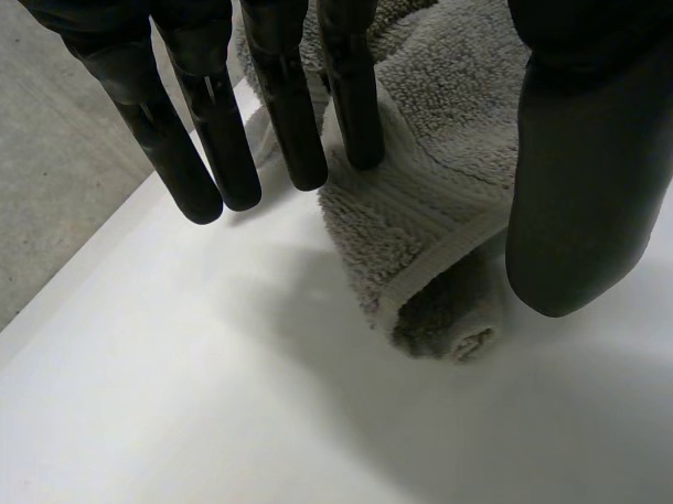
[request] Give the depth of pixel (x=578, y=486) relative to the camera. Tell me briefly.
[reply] It's about 0.158 m away.
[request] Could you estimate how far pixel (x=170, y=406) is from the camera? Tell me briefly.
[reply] The depth is 0.287 m.
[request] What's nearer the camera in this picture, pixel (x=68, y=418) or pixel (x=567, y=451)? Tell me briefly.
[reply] Going with pixel (x=567, y=451).
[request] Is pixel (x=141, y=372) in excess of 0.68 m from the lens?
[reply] No
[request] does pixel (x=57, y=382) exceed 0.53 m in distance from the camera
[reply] No
